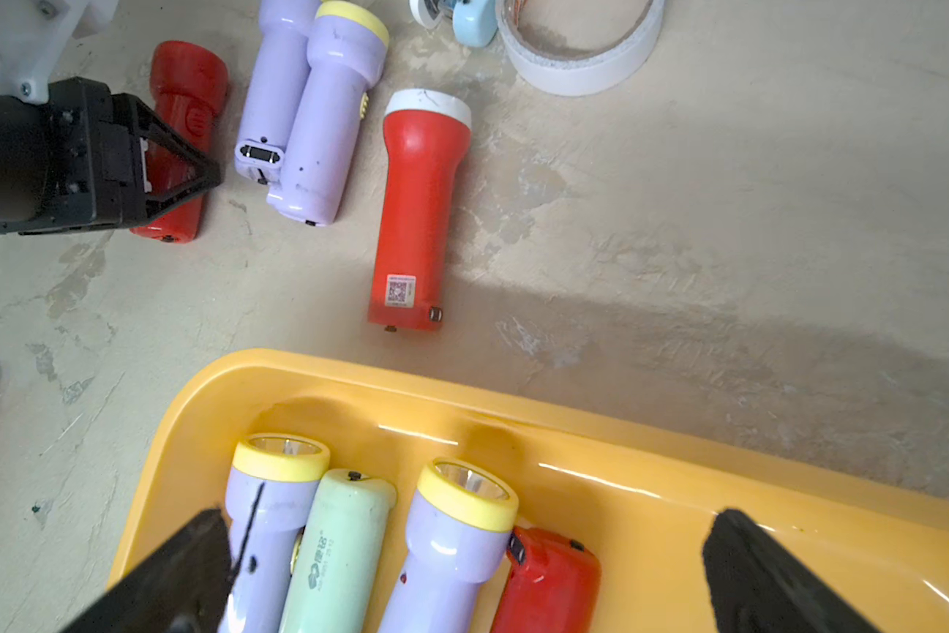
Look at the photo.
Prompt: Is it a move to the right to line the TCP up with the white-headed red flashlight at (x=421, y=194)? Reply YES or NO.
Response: NO

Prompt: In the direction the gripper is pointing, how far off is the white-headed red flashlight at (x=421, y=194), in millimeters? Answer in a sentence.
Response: For the fingertips to be even with the white-headed red flashlight at (x=421, y=194), the arm must advance 185 mm.

